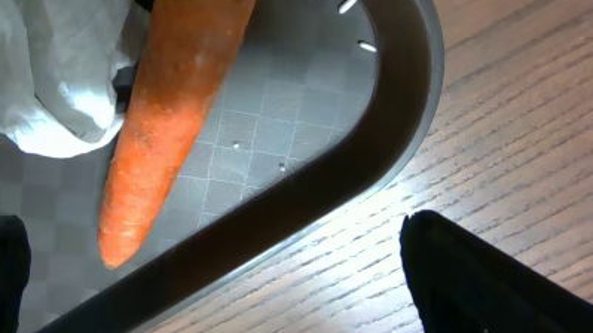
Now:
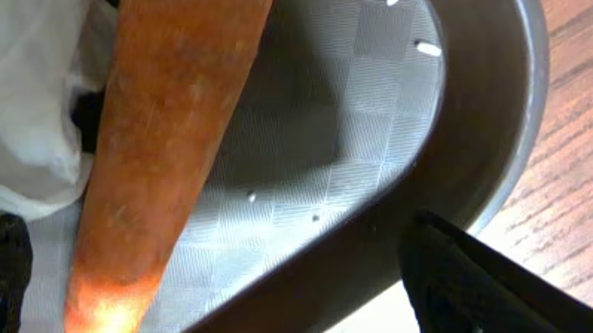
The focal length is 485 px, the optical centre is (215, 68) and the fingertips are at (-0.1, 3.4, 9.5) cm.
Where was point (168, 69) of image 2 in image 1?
[182, 45]
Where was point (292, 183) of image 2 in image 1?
[266, 137]
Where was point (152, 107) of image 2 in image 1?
[170, 70]
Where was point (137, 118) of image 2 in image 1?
[160, 76]
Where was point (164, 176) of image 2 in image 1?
[175, 116]
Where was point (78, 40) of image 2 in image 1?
[122, 30]
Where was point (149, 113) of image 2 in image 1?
[168, 74]
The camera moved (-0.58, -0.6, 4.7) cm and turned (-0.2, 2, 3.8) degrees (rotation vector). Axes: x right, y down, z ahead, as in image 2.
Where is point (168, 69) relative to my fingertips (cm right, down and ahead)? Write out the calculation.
Same point in image 1: (182, 45)
Lens distortion: small
With the camera's turn undone = (182, 45) rotated by (0.2, -2, -3.8) degrees = (163, 46)
Disparity in y = 46 - 69 = -23 px
Pixels from centre = 46 - 68 = -22 px
Depth = (focal length · move down - pixels from centre · move ahead) / disparity = (485 · (-0.6) - (-22) · 4.7) / (-23) = (-291 - (-103.4)) / (-23) = -187.6 / (-23) = 8.2 cm
Right of the camera = (x - centre x) · depth / focal length = (168 - 215) · 8.2 / 485 = -0.8 cm
Down from the camera = (y - centre y) · depth / focal length = (69 - 68) · 8.2 / 485 = 0.0 cm
Offset = (right, down, depth) - fingertips = (-0.8, 0.0, 8.2) - (-0.1, 3.4, 9.5) = (-0.7, -3.4, -1.3) cm
Between the fingers? no
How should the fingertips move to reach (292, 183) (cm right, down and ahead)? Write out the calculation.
Same point in image 1: (266, 137)
Lens distortion: small
With the camera's turn undone = (266, 137) rotated by (0.2, -2, -3.8) degrees = (253, 132)
Disparity in y = 132 - 183 = -51 px
Pixels from centre = 132 - 68 = 64 px
Depth = (focal length · move down - pixels from centre · move ahead) / disparity = (485 · (-0.6) - 64 · 4.7) / (-51) = (-291 - 300.8) / (-51) = -591.8 / (-51) = 11.6 cm
Right of the camera = (x - centre x) · depth / focal length = (292 - 215) · 11.6 / 485 = 1.8 cm
Down from the camera = (y - centre y) · depth / focal length = (183 - 68) · 11.6 / 485 = 2.8 cm
Offset = (right, down, depth) - fingertips = (1.8, 2.8, 11.6) - (-0.1, 3.4, 9.5) = (1.9, -0.6, 2.1) cm
Between the fingers? no
